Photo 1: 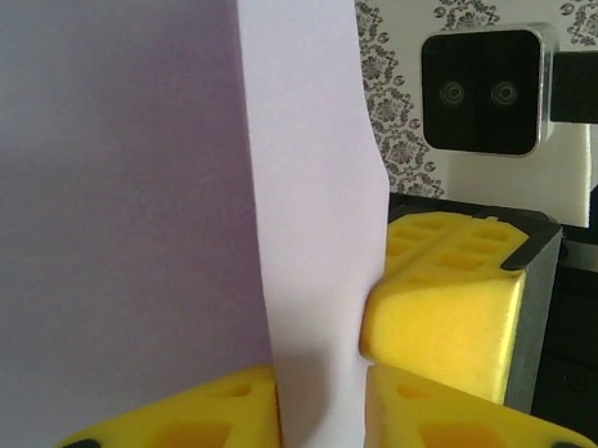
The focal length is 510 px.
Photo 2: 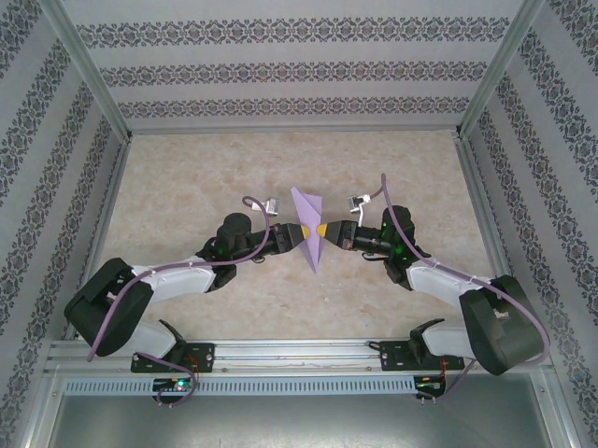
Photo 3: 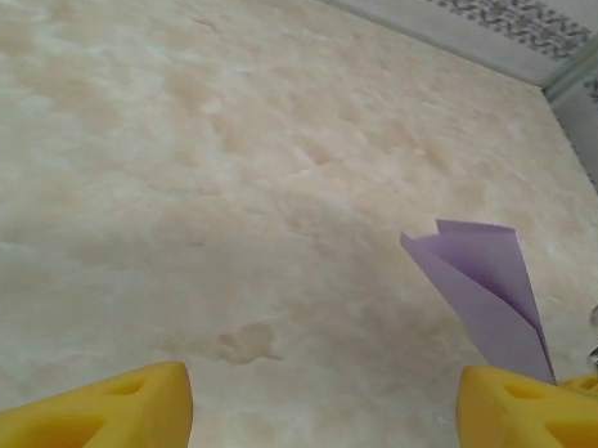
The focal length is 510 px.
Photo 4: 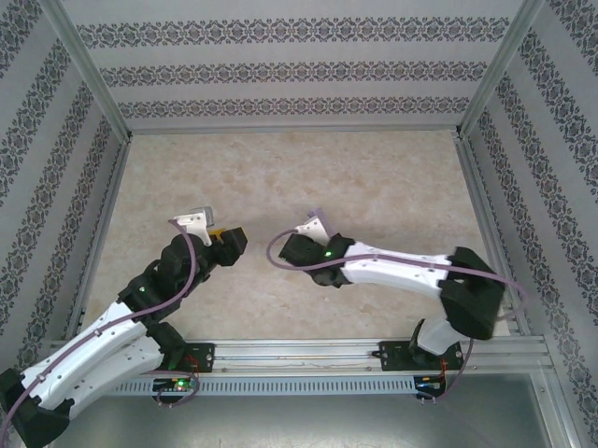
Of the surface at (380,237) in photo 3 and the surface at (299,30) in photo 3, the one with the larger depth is the surface at (299,30) in photo 3.
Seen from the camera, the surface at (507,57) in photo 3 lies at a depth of 0.80 metres.
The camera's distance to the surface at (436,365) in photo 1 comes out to 0.11 metres.
